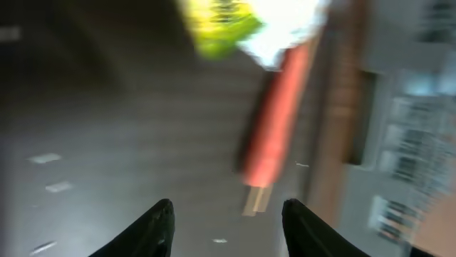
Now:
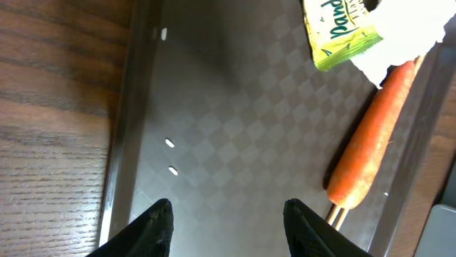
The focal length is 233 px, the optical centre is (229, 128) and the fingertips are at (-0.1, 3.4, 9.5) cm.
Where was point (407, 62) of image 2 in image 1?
[299, 46]
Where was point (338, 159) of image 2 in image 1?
[250, 146]
